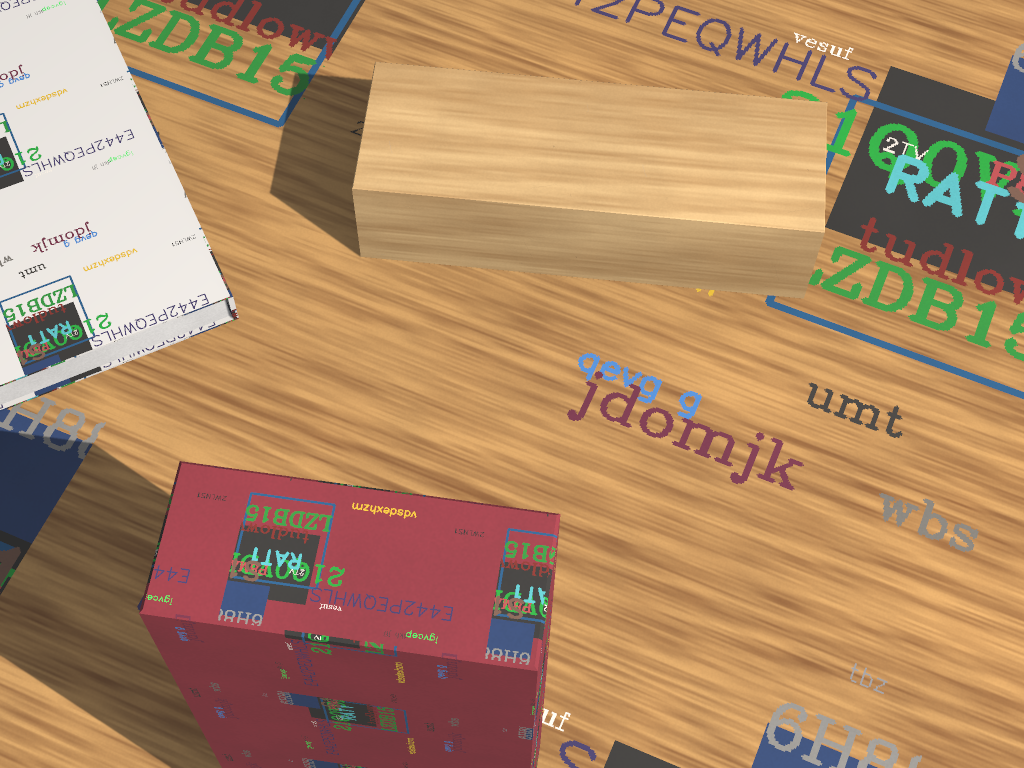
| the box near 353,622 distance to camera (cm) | 36.2 |
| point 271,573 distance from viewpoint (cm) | 36.7 |
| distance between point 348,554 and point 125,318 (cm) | 25.5 |
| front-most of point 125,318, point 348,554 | point 348,554 |
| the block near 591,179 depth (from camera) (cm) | 59.1 |
